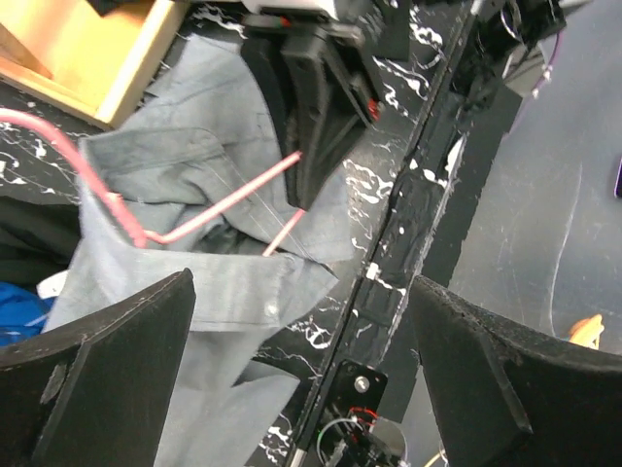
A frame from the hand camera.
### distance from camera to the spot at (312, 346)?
around 494 millimetres

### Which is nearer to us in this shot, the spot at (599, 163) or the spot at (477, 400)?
the spot at (477, 400)

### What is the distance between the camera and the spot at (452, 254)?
around 539 millimetres

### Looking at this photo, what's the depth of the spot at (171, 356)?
around 127 millimetres

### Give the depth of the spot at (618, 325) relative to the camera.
around 599 millimetres

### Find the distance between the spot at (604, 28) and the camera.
around 615 millimetres

